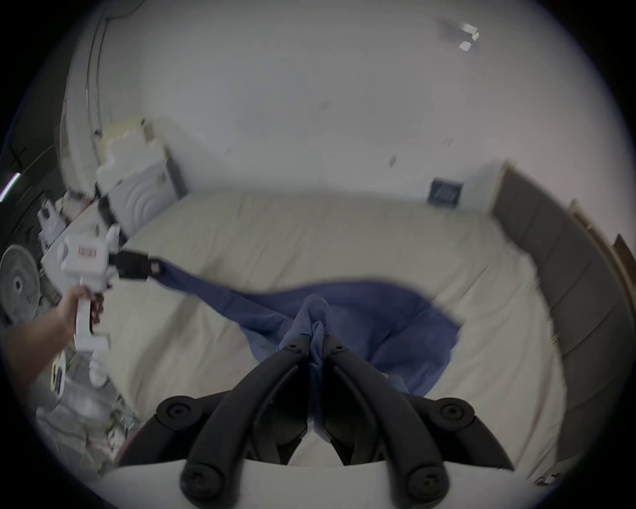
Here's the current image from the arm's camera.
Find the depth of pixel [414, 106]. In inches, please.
17.3in

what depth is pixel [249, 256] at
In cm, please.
49.2cm

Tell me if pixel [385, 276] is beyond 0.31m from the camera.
Yes

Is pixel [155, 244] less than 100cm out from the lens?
Yes

